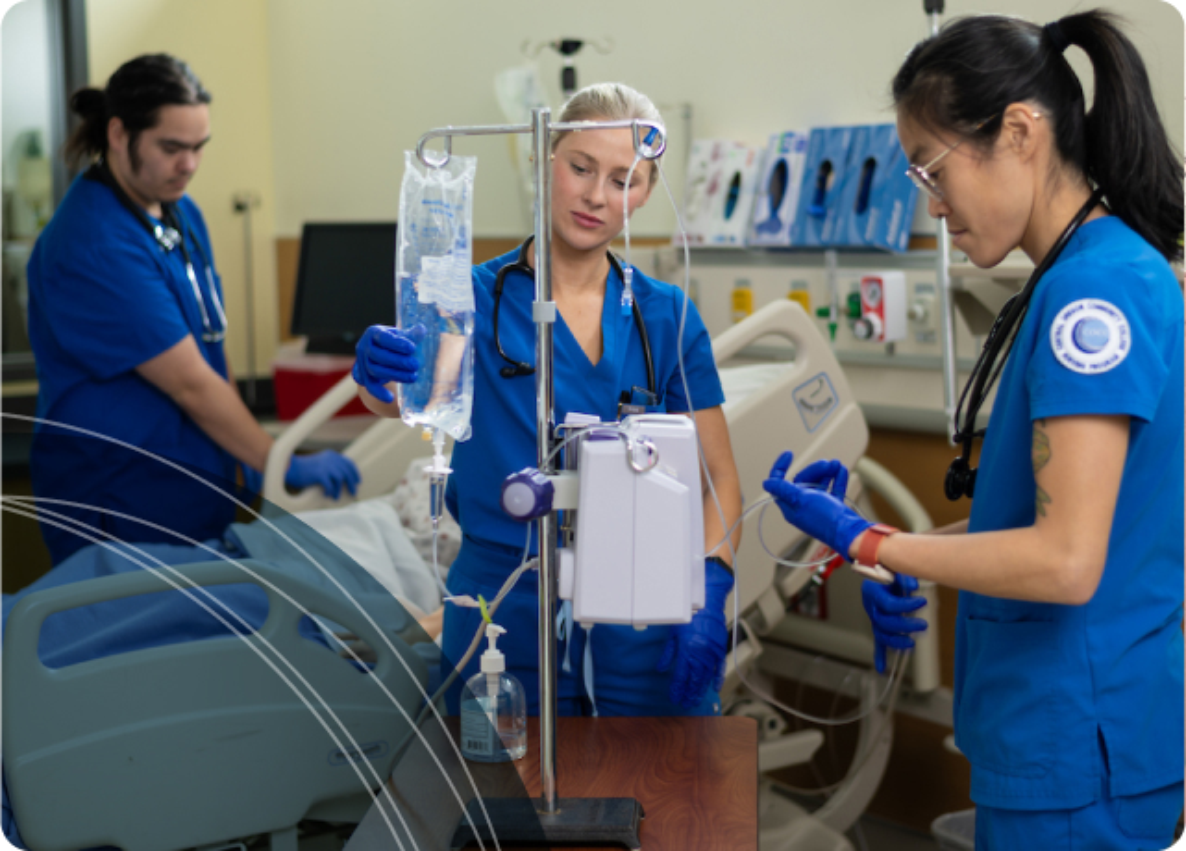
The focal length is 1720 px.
For the log: distance between the iv bag at [437, 293] and the eyeglasses at [926, 169], in feet? Round it. Answer: 2 feet
What's the span of the iv bag at [437, 293] along its longest direction, in feet? Round it. Answer: 1 foot
Before I pick it up, is the hand sanitizer bottle wider than 0.1 feet? Yes or no? Answer: Yes
How far does the blue nitrile glove at [700, 642] sit from the hand sanitizer bottle at [493, 709], in feet? Round it. Answer: 1 foot
